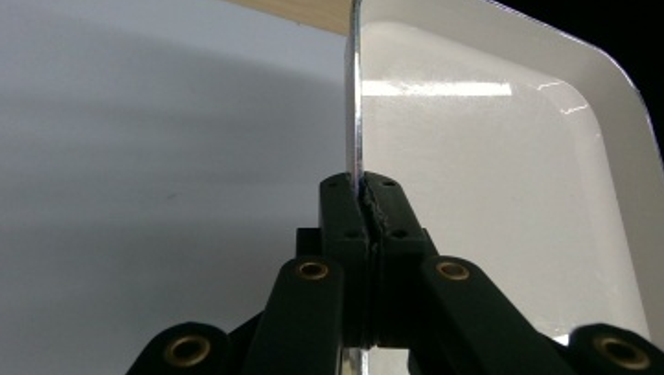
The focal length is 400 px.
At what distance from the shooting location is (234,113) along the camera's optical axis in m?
0.240

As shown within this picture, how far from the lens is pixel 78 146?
7.01 inches

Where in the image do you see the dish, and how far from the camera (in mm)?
(501, 190), 175 mm

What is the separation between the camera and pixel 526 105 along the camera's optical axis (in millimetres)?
199

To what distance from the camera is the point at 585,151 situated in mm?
210

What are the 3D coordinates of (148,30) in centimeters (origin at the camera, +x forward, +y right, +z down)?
(22.6, -10.6, -9.1)

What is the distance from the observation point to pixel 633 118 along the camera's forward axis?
20.8 centimetres

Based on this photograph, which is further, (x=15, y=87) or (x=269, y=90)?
(x=269, y=90)

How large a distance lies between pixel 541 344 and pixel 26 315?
16.9cm

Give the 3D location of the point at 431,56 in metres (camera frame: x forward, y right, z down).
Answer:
(0.178, 0.044, -0.059)

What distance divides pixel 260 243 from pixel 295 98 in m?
0.113

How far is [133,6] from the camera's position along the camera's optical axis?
22.7 cm

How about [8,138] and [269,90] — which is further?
[269,90]

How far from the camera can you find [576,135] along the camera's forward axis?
0.211 meters

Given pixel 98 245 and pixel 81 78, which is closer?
pixel 98 245

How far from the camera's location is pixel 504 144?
0.183m

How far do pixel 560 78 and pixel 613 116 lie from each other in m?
0.035

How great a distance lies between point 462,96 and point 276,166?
0.116 m
